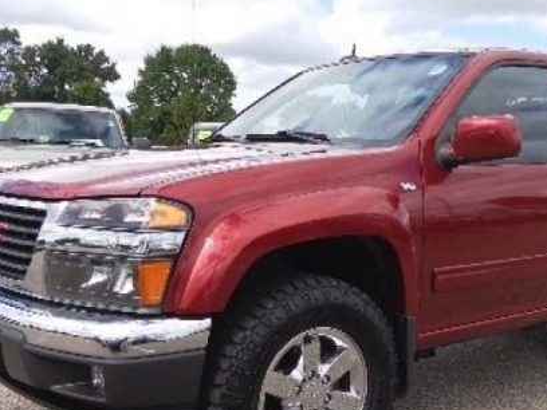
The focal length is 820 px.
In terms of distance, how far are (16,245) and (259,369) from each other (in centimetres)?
101

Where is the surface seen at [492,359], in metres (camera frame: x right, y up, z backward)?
(1.41, -1.00, -5.16)

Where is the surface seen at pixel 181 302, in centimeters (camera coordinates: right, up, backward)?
(-30, -32, -272)

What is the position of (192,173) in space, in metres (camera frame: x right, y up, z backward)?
(-0.28, 0.11, -2.97)

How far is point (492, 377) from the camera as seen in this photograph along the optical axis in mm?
4765

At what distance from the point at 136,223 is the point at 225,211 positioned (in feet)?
0.98

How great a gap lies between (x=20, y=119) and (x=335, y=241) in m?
7.90

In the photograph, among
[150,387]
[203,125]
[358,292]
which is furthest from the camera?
[203,125]

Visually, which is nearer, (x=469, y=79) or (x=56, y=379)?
(x=56, y=379)

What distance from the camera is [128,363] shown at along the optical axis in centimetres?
265

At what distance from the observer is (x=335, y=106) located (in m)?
3.98

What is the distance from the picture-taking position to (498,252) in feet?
11.9

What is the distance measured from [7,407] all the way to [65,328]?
1.60m

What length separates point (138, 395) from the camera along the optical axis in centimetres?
267

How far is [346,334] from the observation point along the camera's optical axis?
3098 mm

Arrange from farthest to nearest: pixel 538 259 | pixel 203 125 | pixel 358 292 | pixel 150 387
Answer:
pixel 203 125 > pixel 538 259 > pixel 358 292 > pixel 150 387

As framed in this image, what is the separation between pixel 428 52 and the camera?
13.1 feet

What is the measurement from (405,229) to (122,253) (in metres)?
1.13

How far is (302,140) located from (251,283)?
0.94 metres

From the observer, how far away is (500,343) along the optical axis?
5581 mm

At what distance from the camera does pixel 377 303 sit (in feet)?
11.2

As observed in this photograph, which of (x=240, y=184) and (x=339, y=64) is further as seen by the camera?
(x=339, y=64)

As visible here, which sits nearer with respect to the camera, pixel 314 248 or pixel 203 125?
pixel 314 248
